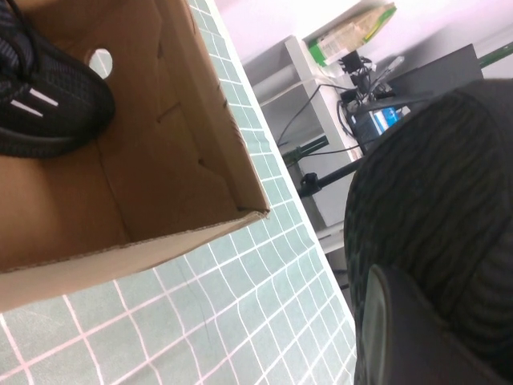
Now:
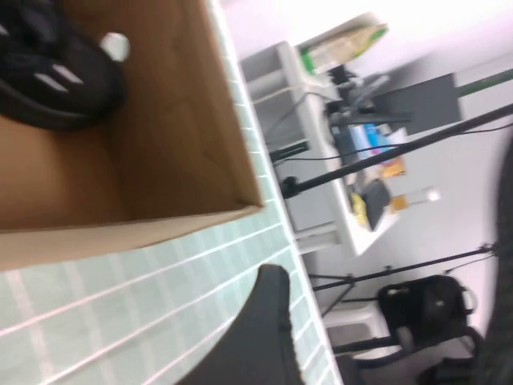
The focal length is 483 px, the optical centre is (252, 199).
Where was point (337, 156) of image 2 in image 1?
[356, 145]
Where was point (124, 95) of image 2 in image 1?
[112, 111]
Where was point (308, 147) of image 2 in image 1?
[328, 141]
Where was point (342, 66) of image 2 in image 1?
[354, 52]
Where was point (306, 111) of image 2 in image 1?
[321, 104]
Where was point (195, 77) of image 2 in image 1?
[182, 83]
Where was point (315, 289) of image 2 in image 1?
[352, 283]
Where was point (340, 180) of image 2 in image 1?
hidden
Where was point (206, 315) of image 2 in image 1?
[226, 331]
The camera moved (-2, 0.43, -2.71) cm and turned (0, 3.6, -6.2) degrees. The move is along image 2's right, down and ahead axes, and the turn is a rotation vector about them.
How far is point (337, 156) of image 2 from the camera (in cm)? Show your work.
Same point in image 1: (356, 145)
Lens distortion: small
Without the rotation = (356, 145) rotated by (0, -3.6, 6.2) degrees = (330, 155)
Shift in x = 330 - 337 = -7 px, too small to triangulate
Estimated depth ~ 124.0 cm
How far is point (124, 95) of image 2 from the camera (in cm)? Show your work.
Same point in image 1: (112, 111)
Lens distortion: small
Without the rotation = (112, 111) rotated by (0, -3.6, 6.2) degrees = (89, 93)
Shift in x = 89 - 124 = -35 px
Pixels from centre = 89 - 252 = -163 px
Depth = (focal length * move right - pixels from centre * move ahead) / shift = (483 * (-2) - (-163) * (-2.71)) / (-35) = (-966 - 441.73) / (-35) = -1407.73 / (-35) = 40.2 cm
